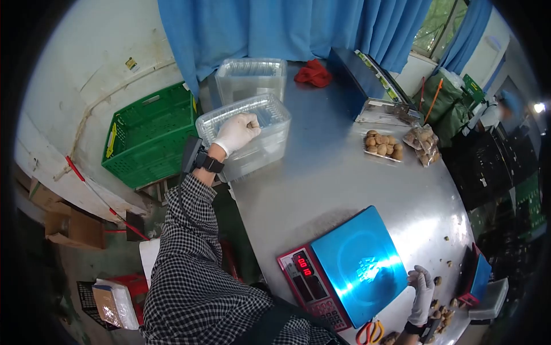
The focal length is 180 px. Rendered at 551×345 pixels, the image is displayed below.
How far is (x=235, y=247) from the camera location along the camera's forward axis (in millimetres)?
1157

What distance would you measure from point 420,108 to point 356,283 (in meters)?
2.228

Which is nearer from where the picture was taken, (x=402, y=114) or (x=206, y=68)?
(x=402, y=114)

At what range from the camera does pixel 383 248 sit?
1.267 feet

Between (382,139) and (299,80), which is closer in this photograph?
(382,139)

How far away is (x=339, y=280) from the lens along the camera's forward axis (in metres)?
0.349

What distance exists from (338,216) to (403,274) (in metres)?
0.300

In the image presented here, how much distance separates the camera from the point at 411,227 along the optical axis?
0.521 meters

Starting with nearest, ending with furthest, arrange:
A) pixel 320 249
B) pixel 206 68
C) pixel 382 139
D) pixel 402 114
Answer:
pixel 320 249 < pixel 382 139 < pixel 402 114 < pixel 206 68

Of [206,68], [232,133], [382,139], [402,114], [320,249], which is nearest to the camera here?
[232,133]

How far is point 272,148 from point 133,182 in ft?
2.877

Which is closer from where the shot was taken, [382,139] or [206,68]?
[382,139]

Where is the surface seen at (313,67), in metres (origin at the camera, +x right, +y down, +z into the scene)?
(0.188, -0.542, 0.782)

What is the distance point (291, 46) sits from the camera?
0.815m

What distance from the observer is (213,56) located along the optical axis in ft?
2.548

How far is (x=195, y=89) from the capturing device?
2.563 feet

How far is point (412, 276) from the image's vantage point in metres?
0.282

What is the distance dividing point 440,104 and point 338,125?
166.4 cm

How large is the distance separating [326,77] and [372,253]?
82.1 cm

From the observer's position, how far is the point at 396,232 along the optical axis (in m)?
0.521

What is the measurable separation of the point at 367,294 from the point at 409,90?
2.197 m

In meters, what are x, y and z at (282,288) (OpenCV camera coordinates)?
(0.017, 0.324, 0.418)

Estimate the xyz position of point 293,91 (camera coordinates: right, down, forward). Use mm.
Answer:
(88, -407, 821)
